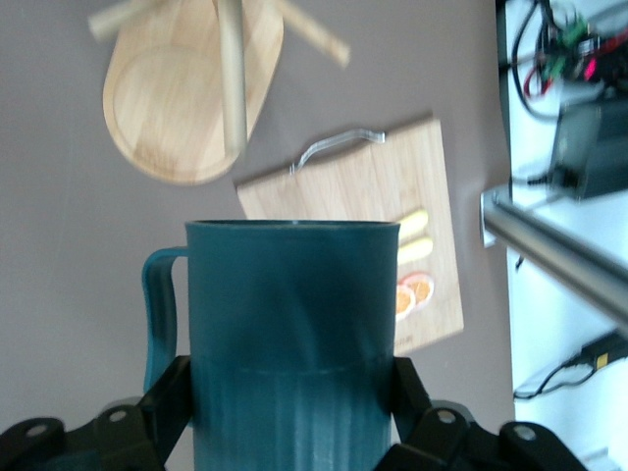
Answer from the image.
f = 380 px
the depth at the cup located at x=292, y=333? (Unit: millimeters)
Close to 104mm.

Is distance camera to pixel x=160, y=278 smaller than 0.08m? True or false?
false

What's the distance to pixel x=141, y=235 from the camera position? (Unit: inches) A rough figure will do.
17in or so.

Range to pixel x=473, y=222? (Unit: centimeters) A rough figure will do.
I'd estimate 51cm.

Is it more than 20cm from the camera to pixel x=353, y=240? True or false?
false

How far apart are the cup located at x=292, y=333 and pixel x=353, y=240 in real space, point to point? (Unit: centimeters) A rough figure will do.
About 3cm, straight-line.

